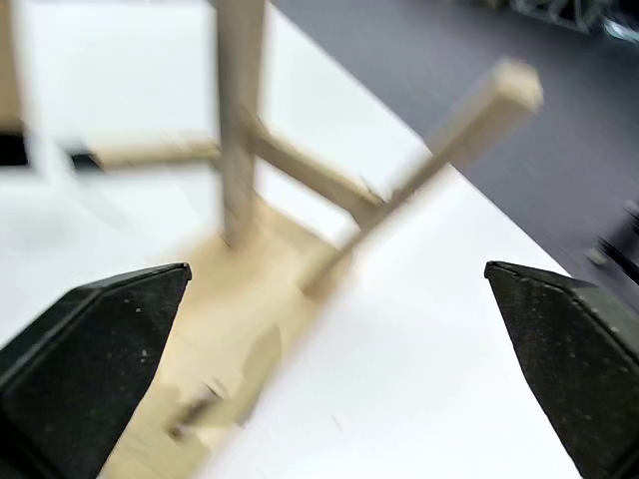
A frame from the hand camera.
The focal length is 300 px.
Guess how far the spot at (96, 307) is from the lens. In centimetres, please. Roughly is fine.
7 cm
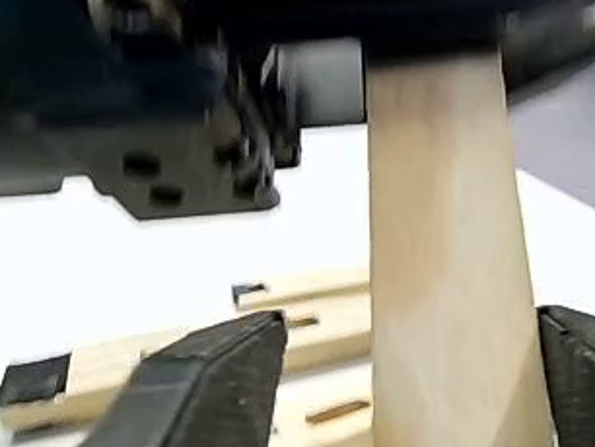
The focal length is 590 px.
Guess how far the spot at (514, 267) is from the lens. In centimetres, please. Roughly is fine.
10 cm
